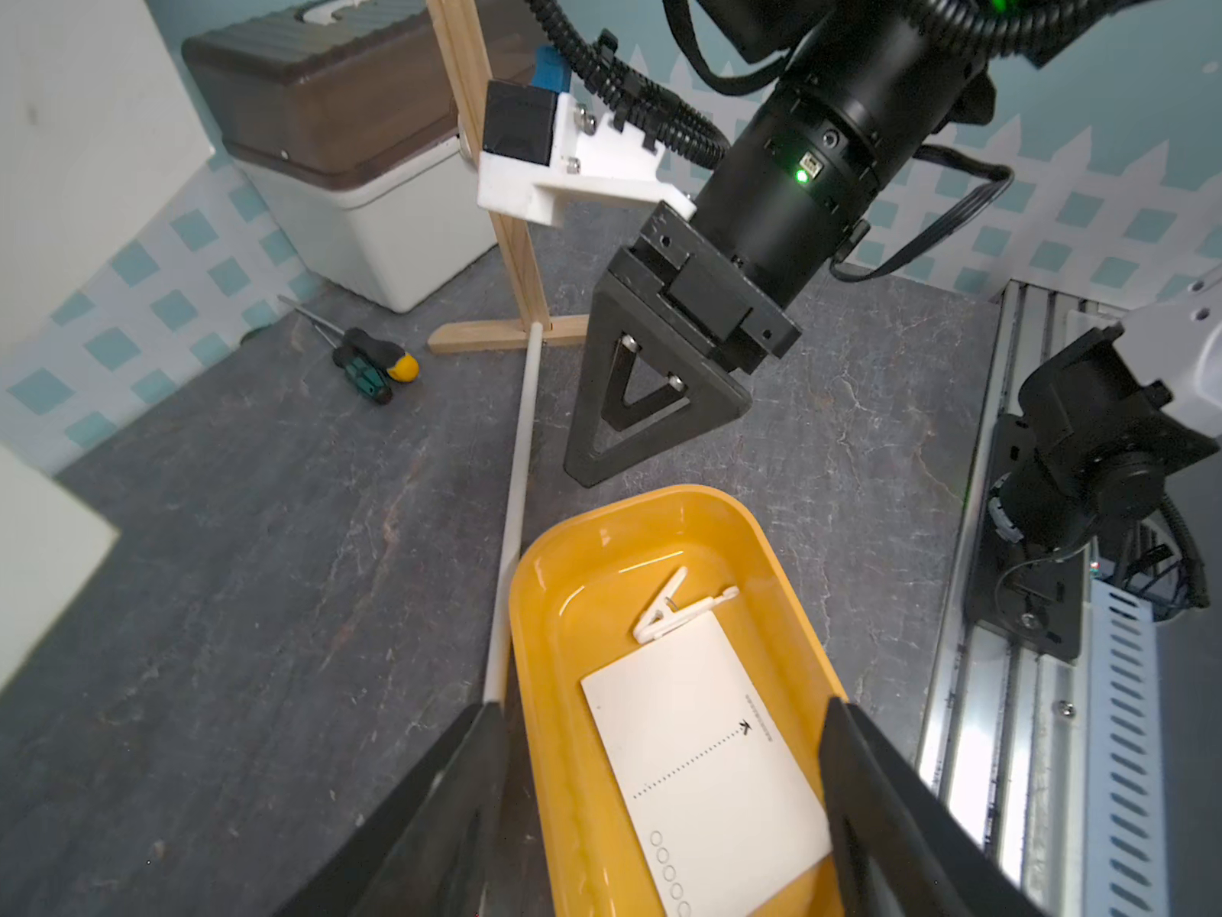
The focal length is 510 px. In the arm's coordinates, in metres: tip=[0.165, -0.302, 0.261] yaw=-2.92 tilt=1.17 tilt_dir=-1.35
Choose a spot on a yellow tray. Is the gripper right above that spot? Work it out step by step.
Yellow tray: pixel (601, 562)
Going straight down, the gripper lands at: (663, 847)
Error right in the image ≈ -0.042 m
Error up in the image ≈ 0.154 m
Image right, in the arm's axes = (cos(yaw), sin(yaw)) = (cos(-2.92), sin(-2.92)) = (-0.976, -0.220)
Image up, in the arm's axes = (-sin(yaw), cos(yaw)) = (0.220, -0.976)
Move = error right × image right + error up × image up = -0.042 × (-0.976, -0.220) + 0.154 × (0.220, -0.976) = (0.075, -0.141) m
Goal = tip + move = (0.165, -0.302) + (0.075, -0.141) = (0.240, -0.443) m
Length of the move = √(0.075² + (-0.141)²) = 0.160 m
Lined up (within 0.02 m)? 0.160 ≥ 0.02, so no
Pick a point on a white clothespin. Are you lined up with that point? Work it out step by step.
White clothespin: pixel (662, 616)
Going straight down, the gripper lands at: (663, 847)
Error right in the image ≈ 0.001 m
Error up in the image ≈ 0.123 m
Image right, in the arm's axes = (cos(yaw), sin(yaw)) = (cos(-2.92), sin(-2.92)) = (-0.976, -0.220)
Image up, in the arm's axes = (-sin(yaw), cos(yaw)) = (0.220, -0.976)
Move = error right × image right + error up × image up = 0.001 × (-0.976, -0.220) + 0.123 × (0.220, -0.976) = (0.026, -0.120) m
Goal = tip + move = (0.165, -0.302) + (0.026, -0.120) = (0.191, -0.422) m
Length of the move = √(0.026² + (-0.120)²) = 0.123 m
Lined up (within 0.02 m)? 0.123 ≥ 0.02, so no
